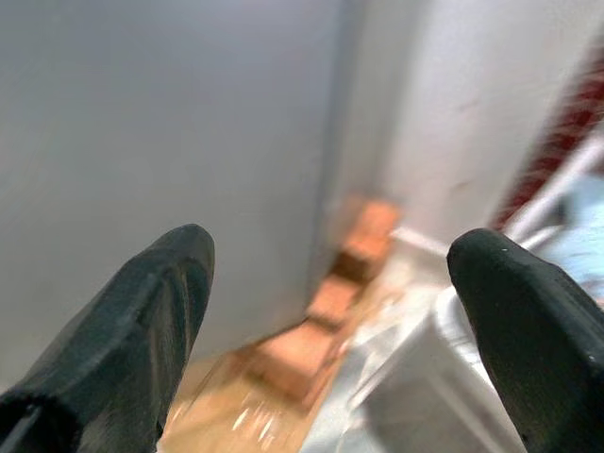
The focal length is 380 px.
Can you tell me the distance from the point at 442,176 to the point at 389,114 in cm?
19.4

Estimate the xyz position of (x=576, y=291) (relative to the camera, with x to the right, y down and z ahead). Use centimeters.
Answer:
(4.8, 1.2, 6.6)

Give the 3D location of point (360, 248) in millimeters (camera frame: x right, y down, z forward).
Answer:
(139, 65, 877)

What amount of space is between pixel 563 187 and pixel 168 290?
0.655 m

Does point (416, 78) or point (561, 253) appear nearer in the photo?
point (561, 253)

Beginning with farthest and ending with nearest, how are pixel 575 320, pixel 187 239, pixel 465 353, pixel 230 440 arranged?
1. pixel 230 440
2. pixel 465 353
3. pixel 187 239
4. pixel 575 320

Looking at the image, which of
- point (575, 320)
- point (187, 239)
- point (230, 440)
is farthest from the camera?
point (230, 440)

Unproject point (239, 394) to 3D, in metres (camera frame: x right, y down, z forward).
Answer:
(-0.133, 0.384, 0.838)

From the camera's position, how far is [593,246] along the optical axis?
1.521 feet

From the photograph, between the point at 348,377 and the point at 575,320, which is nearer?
the point at 575,320

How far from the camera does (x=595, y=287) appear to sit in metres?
0.444

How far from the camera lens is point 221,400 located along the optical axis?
0.830 metres

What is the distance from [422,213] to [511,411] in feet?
3.115

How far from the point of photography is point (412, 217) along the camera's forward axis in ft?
3.286

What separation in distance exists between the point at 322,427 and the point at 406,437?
17.2 cm

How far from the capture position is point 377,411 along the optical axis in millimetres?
828

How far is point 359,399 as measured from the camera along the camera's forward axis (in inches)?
32.55

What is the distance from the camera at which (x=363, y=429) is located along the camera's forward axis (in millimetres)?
806

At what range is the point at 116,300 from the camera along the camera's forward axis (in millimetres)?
63

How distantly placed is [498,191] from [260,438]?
74.6 cm

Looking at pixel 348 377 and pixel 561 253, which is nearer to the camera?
pixel 561 253

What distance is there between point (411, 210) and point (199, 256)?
3.138 ft

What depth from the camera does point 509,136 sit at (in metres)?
0.809
